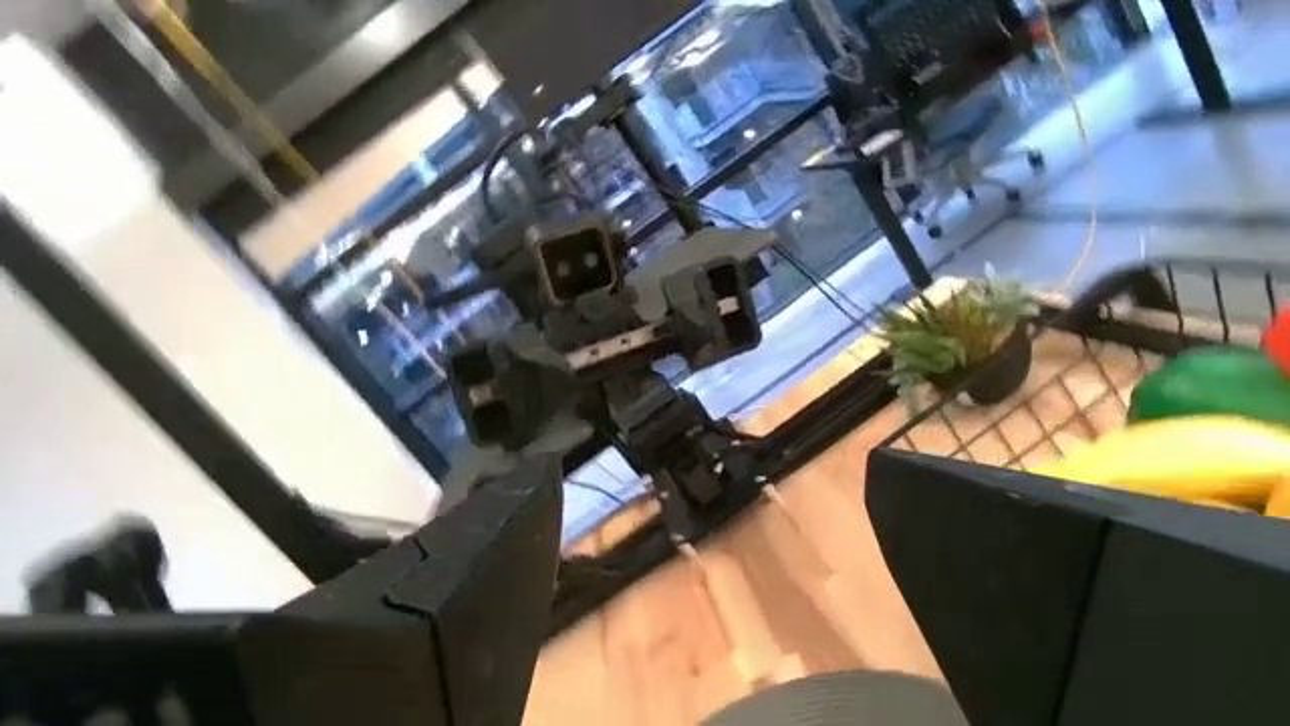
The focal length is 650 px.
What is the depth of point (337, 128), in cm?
322.5
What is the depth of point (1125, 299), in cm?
55.6
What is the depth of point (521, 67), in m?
3.23
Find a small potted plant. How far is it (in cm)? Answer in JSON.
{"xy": [960, 339], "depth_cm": 54.9}
